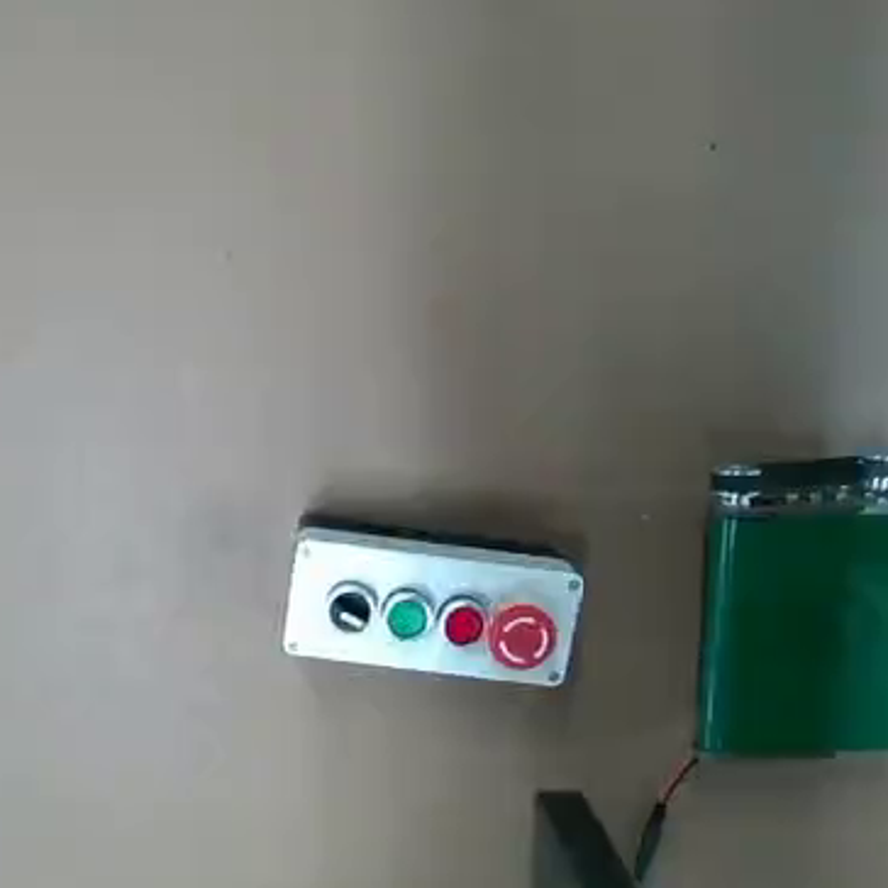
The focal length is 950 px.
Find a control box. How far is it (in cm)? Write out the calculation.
Position in the image: (393, 601)
Opposite edges: (291, 587), (574, 622)
Size in pixels = sqrt((574 - 291)^2 + (622 - 587)^2) = 285 px
Actual size ≈ 16.9 cm
Distance from the camera = focal length * actual size / size in pixels = 950 * 16.9 / 285 = 56.3 cm
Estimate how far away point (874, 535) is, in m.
0.56
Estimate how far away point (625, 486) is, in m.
0.61
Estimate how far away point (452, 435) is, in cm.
60.6
